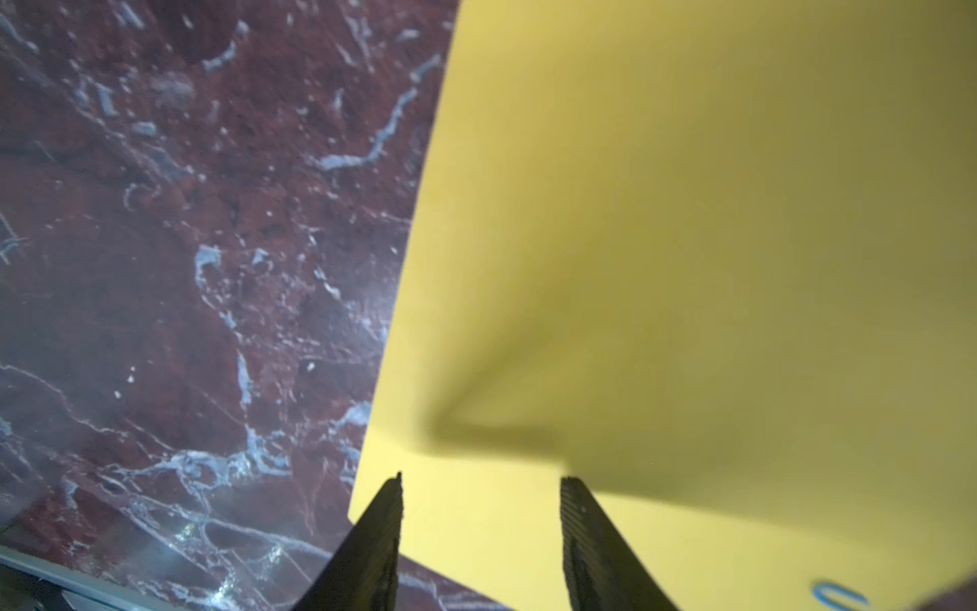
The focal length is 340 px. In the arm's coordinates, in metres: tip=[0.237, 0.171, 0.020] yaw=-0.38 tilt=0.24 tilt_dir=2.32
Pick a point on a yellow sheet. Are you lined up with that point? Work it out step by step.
Yellow sheet: at (687, 312)
Where the gripper would land: (491, 461)
Offset right in the image ≈ 0.044 m
Offset up in the image ≈ 0.052 m
Image right, in the arm's axes = (cos(yaw), sin(yaw)) = (cos(-0.38), sin(-0.38)) = (0.929, -0.371)
Image up, in the arm's axes = (-sin(yaw), cos(yaw)) = (0.371, 0.929)
Move = offset right × image right + offset up × image up = 0.044 × (0.929, -0.371) + 0.052 × (0.371, 0.929) = (0.060, 0.032) m
Goal = tip + move = (0.237, 0.171) + (0.060, 0.032) = (0.297, 0.203) m
Length of the move = √(0.060² + 0.032²) = 0.068 m
Lined up (within 0.02 m)? 0.068 ≥ 0.02, so no
